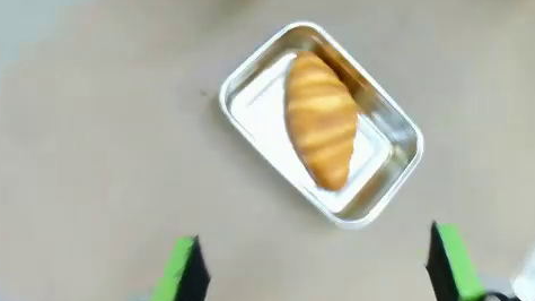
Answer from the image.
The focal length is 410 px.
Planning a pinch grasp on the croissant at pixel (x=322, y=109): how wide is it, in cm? 6.9 cm
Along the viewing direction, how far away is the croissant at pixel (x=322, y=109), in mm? 389 mm
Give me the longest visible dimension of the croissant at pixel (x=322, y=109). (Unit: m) 0.126 m
